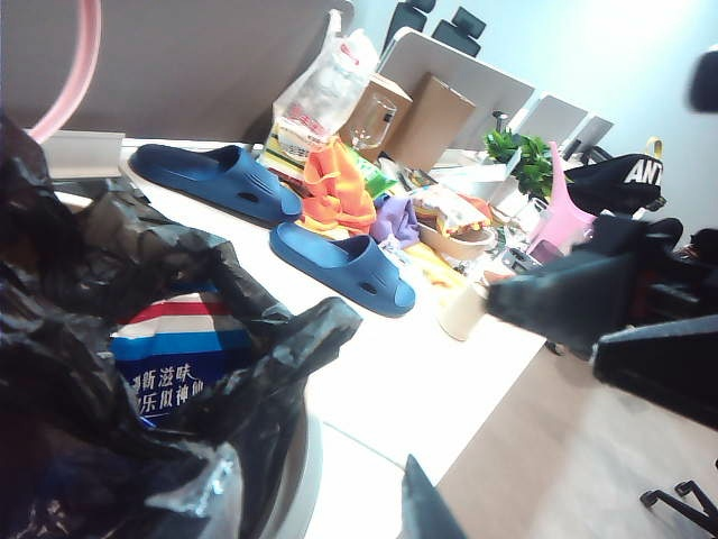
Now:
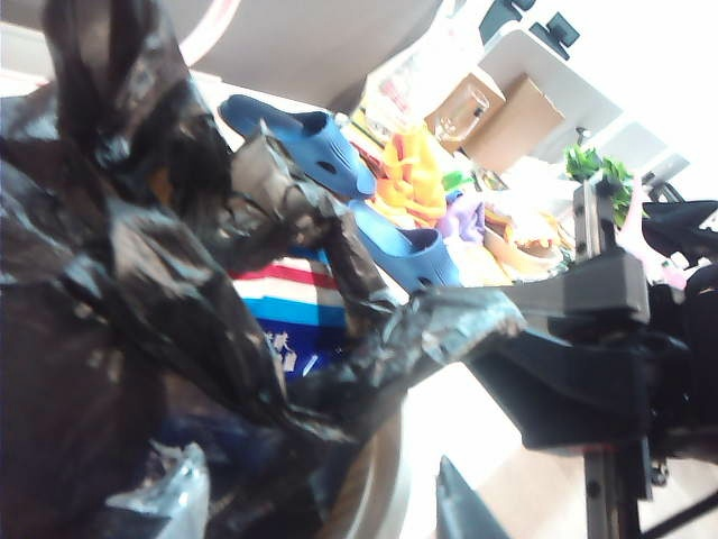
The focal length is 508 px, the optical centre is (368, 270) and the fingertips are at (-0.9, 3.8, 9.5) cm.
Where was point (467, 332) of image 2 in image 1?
[314, 334]
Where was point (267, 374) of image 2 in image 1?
[120, 404]
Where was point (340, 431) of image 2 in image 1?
[202, 443]
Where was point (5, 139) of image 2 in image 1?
out of view
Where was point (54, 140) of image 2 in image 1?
out of view
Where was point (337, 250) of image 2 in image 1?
[221, 278]
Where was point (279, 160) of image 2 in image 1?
[129, 211]
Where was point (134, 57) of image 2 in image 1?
out of view
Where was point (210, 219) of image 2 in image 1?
[68, 275]
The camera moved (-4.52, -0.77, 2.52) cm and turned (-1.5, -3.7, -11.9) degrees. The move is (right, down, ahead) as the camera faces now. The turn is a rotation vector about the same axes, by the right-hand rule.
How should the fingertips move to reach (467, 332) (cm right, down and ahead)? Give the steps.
Match in image 1: (314, 334)
Lens distortion: small
Without the rotation = (314, 334) rotated by (1.5, 3.7, 11.9) degrees = (336, 311)
Disparity in x = 336 - 467 = -131 px
Pixels from centre = 336 - 368 = -32 px
Depth = (focal length * move right - pixels from centre * move ahead) / disparity = (508 * (-4.52) - (-32) * 2.52) / (-131) = (-2296.16 - (-80.64)) / (-131) = -2215.52 / (-131) = 16.9 cm
Right of the camera = (x - centre x) * depth / focal length = (467 - 368) * 16.9 / 508 = 3.3 cm
Down from the camera = (y - centre y) * depth / focal length = (332 - 270) * 16.9 / 508 = 2.1 cm
From the fingertips = (right, down, depth) - fingertips = (3.3, 2.1, 16.9) - (-0.9, 3.8, 9.5) = (4.2, -1.7, 7.4) cm
Between the fingers? no
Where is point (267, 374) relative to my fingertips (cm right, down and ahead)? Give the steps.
Match in image 1: (120, 404)
Lens distortion: small
Without the rotation = (120, 404) rotated by (1.5, 3.7, 11.9) degrees = (140, 338)
Disparity in x = 140 - 267 = -127 px
Pixels from centre = 140 - 368 = -228 px
Depth = (focal length * move right - pixels from centre * move ahead) / disparity = (508 * (-4.52) - (-228) * 2.52) / (-127) = (-2296.16 - (-574.56)) / (-127) = -1721.6 / (-127) = 13.6 cm
Right of the camera = (x - centre x) * depth / focal length = (267 - 368) * 13.6 / 508 = -2.7 cm
Down from the camera = (y - centre y) * depth / focal length = (374 - 270) * 13.6 / 508 = 2.8 cm
From the fingertips = (right, down, depth) - fingertips = (-2.7, 2.8, 13.6) - (-0.9, 3.8, 9.5) = (-1.8, -1.0, 4.1) cm
Between the fingers? no
